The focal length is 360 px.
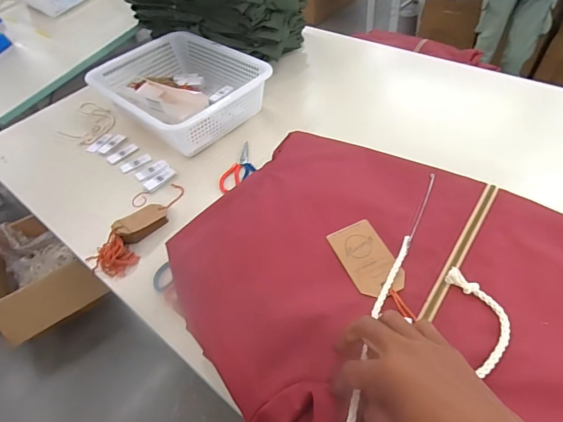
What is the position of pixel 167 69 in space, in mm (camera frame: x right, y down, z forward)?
(-376, -465, 1175)

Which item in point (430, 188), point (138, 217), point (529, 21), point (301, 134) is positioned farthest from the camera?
point (529, 21)

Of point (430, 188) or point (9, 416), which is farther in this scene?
point (9, 416)

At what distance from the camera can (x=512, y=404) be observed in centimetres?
31.5

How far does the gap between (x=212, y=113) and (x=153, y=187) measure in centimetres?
24.1

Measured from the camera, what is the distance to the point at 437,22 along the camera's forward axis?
2.24m

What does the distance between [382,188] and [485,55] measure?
6.715 feet

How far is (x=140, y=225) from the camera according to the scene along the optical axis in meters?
0.77

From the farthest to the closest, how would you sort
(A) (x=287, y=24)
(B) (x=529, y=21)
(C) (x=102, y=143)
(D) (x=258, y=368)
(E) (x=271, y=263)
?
(B) (x=529, y=21) → (A) (x=287, y=24) → (C) (x=102, y=143) → (E) (x=271, y=263) → (D) (x=258, y=368)

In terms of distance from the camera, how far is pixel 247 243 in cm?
43.1

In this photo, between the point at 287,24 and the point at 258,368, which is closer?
the point at 258,368

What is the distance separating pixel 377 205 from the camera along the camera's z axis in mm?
472

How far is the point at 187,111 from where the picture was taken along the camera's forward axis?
94.8 cm

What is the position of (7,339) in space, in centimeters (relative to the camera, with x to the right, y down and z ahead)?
(-98.6, 46.1, 128.6)

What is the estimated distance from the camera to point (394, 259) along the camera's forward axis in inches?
16.63

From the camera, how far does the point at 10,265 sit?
54.20 inches

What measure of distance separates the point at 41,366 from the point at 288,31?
5.043 ft

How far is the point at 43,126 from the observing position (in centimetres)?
108.0

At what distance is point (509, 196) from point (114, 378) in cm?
159.2

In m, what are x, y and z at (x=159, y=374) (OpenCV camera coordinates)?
(-0.474, 0.635, 1.386)

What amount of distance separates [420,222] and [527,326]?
155mm

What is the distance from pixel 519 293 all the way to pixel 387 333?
17.7 cm

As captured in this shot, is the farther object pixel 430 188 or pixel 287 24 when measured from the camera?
pixel 287 24
